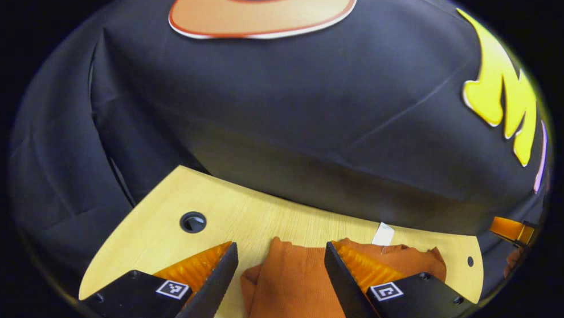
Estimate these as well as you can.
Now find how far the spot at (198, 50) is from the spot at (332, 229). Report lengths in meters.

Somewhere around 0.402m.

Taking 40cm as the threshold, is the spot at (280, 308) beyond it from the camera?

No

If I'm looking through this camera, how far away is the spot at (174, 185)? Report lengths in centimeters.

Depth: 34.9cm.

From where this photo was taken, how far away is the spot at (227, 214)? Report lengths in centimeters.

The depth is 31.9cm.

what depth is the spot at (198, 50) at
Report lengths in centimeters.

Close to 17.1cm.

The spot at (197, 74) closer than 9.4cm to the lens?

No

